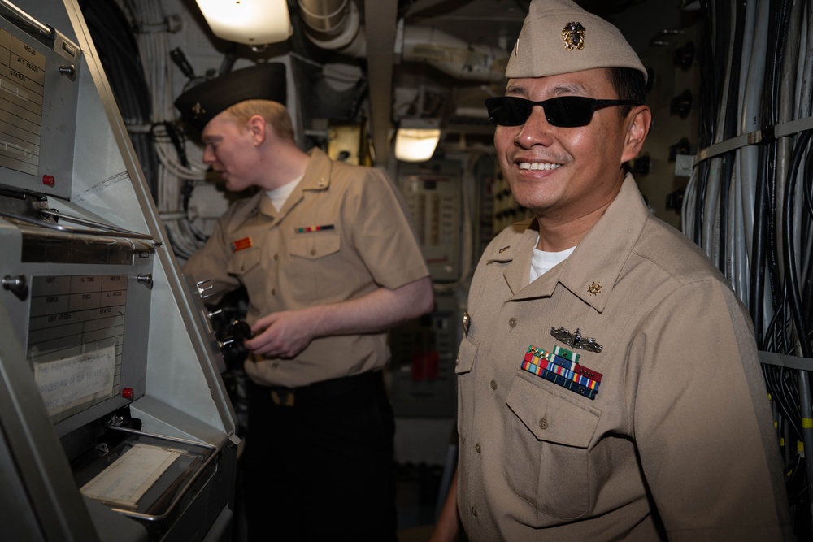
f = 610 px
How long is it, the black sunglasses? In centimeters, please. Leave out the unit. 18.4
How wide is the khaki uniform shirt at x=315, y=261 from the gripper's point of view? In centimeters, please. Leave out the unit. 47.8
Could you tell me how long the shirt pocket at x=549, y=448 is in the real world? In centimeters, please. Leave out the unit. 16.9
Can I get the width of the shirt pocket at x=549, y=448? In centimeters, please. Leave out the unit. 10.5
